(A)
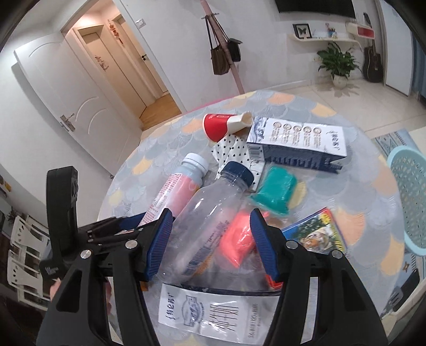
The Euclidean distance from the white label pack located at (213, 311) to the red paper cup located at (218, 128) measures 23 centimeters.
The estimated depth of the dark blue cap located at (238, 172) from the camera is 19 centimeters.
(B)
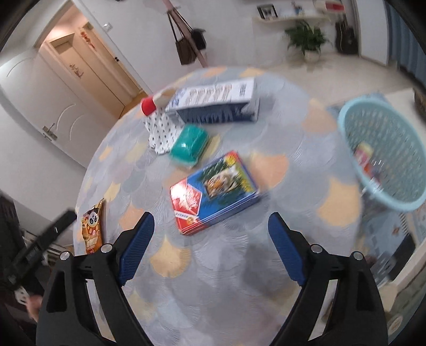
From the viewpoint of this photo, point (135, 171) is 27 centimeters away.
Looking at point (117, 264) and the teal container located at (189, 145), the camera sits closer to point (117, 264).
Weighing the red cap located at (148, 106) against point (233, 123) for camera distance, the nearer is point (233, 123).
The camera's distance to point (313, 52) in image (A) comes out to 112 centimeters.
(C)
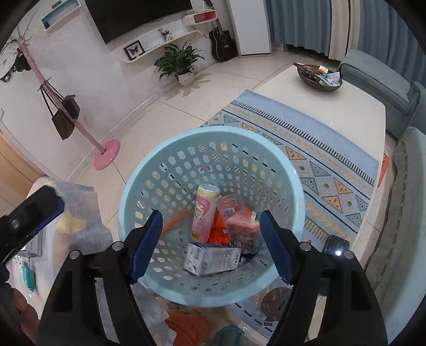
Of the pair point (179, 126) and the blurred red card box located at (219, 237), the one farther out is point (179, 126).
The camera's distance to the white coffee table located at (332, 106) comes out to 55 centimeters.
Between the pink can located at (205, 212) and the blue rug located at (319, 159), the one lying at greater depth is the blue rug.
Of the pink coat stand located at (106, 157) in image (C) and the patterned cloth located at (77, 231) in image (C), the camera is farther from the pink coat stand.
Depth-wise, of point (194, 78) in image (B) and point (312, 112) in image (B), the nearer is point (312, 112) in image (B).
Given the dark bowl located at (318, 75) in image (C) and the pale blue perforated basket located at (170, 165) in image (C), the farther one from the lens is the dark bowl.
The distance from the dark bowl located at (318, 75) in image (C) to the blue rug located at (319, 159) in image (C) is 50 centimeters.
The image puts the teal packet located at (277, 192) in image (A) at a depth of 17 centimeters.
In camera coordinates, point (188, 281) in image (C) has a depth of 20 centimeters.
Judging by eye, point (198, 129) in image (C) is 27 centimeters from the camera.
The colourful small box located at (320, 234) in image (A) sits 13 centimeters from the camera.
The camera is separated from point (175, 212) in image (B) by 17 centimeters.
